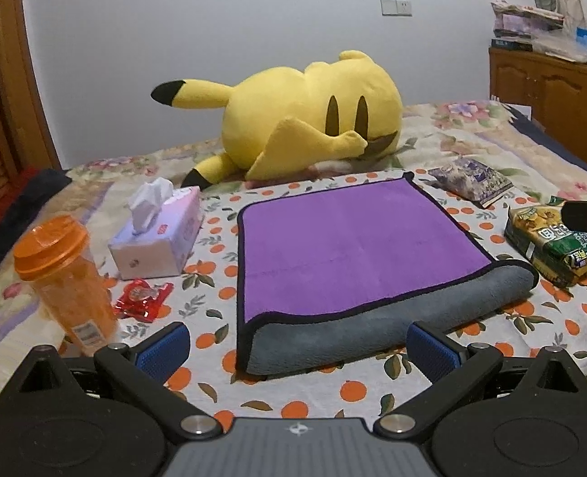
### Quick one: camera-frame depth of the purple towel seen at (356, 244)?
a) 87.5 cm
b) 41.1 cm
b) 41.1 cm

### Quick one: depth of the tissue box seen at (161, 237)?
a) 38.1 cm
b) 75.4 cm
a) 38.1 cm

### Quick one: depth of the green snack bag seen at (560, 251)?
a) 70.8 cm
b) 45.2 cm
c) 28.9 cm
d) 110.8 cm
c) 28.9 cm

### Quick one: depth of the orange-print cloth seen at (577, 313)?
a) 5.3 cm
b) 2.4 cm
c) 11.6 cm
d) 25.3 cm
d) 25.3 cm

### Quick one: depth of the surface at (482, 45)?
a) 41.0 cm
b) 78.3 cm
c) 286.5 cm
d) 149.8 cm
d) 149.8 cm

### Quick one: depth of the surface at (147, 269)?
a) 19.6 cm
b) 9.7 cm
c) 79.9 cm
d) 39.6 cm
d) 39.6 cm

